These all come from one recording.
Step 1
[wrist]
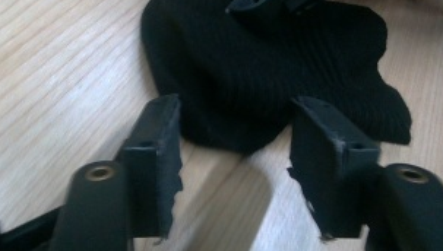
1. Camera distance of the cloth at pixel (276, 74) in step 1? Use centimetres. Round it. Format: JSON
{"value_cm": 11}
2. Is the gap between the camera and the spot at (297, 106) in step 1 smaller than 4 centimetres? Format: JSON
{"value": false}
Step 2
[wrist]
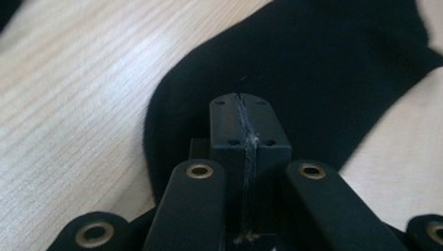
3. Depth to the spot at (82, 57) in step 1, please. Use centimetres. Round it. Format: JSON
{"value_cm": 12}
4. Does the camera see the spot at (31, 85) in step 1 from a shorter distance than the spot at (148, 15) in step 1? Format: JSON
{"value": true}
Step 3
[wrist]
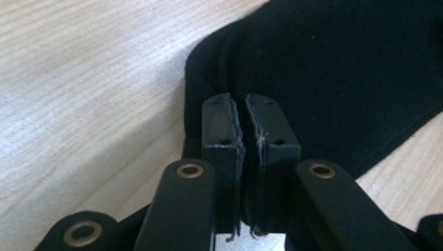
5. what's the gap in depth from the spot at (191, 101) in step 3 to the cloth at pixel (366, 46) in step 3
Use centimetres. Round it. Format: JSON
{"value_cm": 4}
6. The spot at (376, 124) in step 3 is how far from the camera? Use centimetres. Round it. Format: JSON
{"value_cm": 14}
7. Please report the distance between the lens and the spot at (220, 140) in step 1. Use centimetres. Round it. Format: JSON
{"value_cm": 11}
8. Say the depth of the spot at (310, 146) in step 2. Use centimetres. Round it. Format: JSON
{"value_cm": 12}
